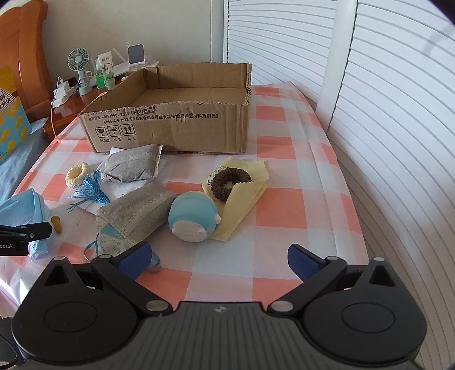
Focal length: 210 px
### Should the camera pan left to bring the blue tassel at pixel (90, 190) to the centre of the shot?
Yes

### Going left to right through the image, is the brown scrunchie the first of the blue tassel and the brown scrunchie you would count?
No

